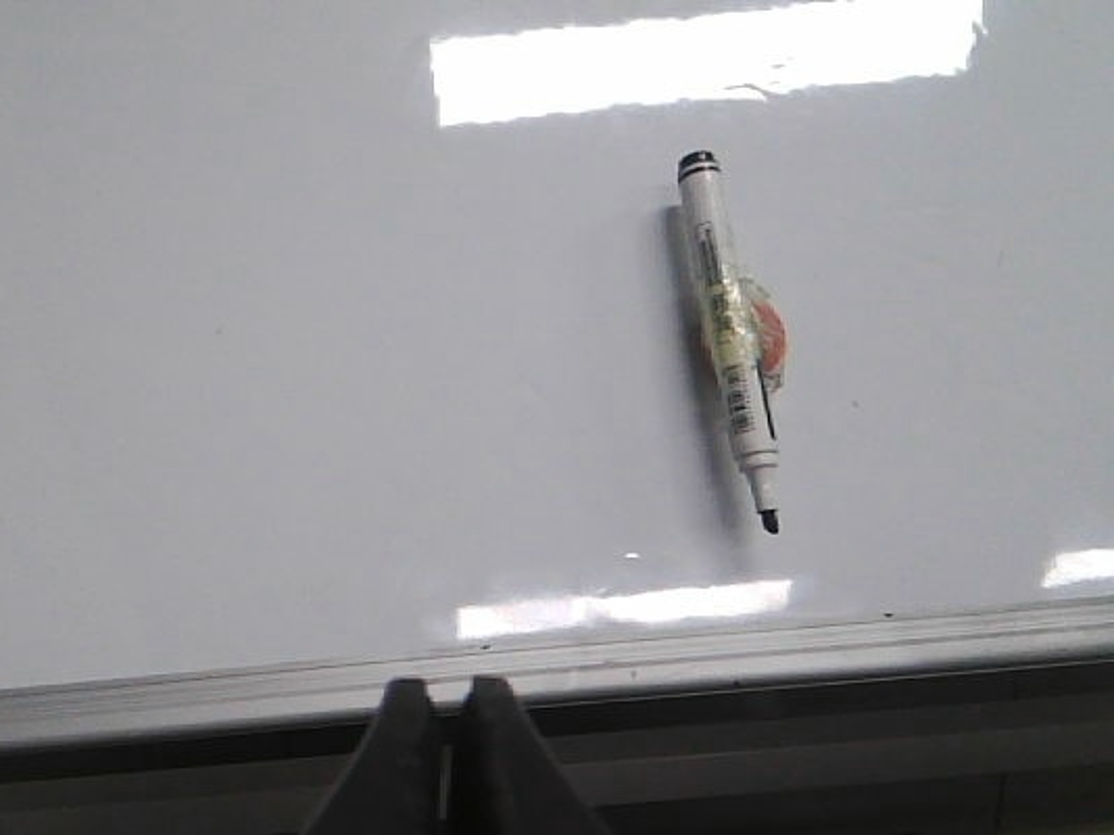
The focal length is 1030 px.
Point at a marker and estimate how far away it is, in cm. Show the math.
Pixel: (731, 332)
Edge pixels: (692, 153), (776, 532)
Apparent span = √((776 − 692)² + (532 − 153)²) = 388 px
True span ≈ 13.8 cm
Depth = focal length × true span / apparent span = 1030 × 13.8 / 388 = 36.6 cm
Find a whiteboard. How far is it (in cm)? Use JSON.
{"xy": [245, 335], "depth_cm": 36.6}
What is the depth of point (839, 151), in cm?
39.3
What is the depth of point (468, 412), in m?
0.362
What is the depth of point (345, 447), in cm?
35.7
